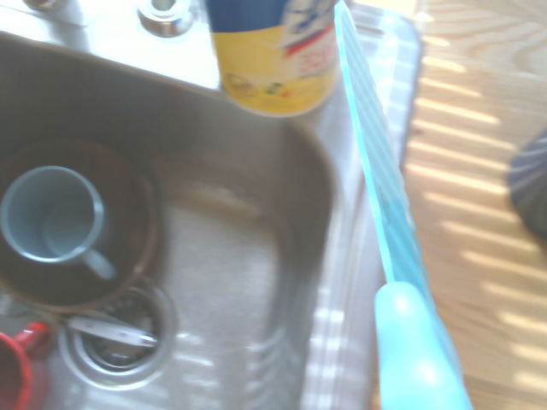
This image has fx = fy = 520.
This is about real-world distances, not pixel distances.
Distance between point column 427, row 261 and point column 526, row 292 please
Somewhere around 7.1 cm.
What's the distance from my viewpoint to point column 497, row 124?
About 40.1 cm from the camera.
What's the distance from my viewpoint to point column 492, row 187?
38.7 cm, roughly.
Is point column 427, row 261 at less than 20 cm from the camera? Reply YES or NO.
NO
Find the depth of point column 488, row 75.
41.2 cm, roughly.
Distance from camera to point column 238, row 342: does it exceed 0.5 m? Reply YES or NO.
NO
